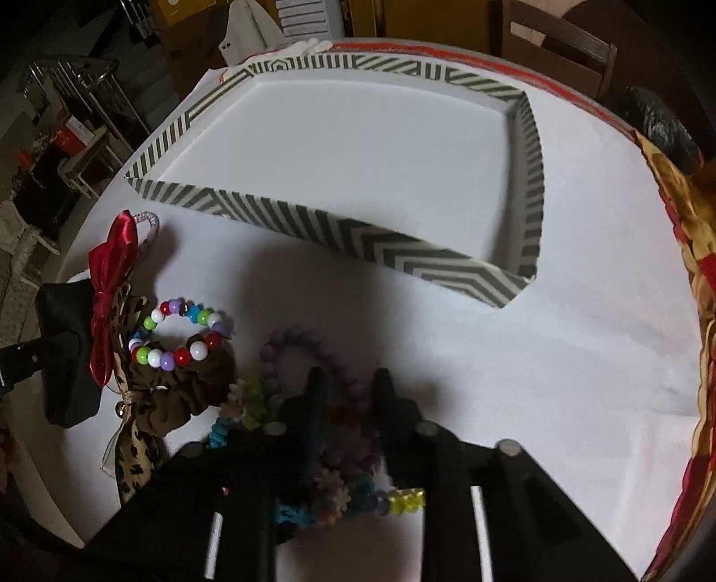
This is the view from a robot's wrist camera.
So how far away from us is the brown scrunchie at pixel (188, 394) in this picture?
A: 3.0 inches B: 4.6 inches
B
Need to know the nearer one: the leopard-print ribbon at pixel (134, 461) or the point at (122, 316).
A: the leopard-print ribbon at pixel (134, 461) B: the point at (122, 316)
A
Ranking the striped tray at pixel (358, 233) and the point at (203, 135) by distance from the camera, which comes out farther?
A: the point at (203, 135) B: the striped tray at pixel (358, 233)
A
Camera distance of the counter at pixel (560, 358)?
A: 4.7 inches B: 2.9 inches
A
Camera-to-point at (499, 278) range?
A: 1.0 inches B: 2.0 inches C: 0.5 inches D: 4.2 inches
D
